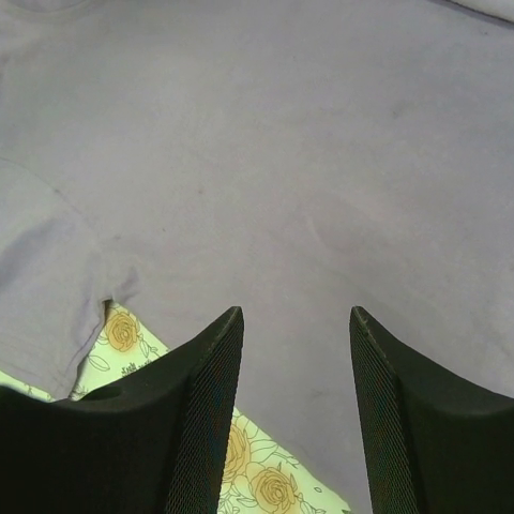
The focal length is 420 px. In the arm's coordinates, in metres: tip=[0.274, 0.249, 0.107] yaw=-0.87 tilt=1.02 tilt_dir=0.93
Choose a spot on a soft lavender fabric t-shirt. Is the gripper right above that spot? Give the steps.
Soft lavender fabric t-shirt: at (419, 161)
Spot straight below the gripper: (355, 312)
Gap right in the image ~ 0.037 m
Gap up in the image ~ 0.081 m
Image right, in the arm's axes = (cos(yaw), sin(yaw)) = (cos(-0.87), sin(-0.87)) = (0.645, -0.764)
Image up, in the arm's axes = (-sin(yaw), cos(yaw)) = (0.764, 0.645)
Move = gap right * image right + gap up * image up = 0.037 * (0.645, -0.764) + 0.081 * (0.764, 0.645) = (0.086, 0.024) m
New position = tip + move = (0.274, 0.249) + (0.086, 0.024) = (0.360, 0.273) m
Length of the move = sqrt(0.086**2 + 0.024**2) = 0.089 m
Lined up (within 0.02 m)? 0.089 >= 0.02, so no
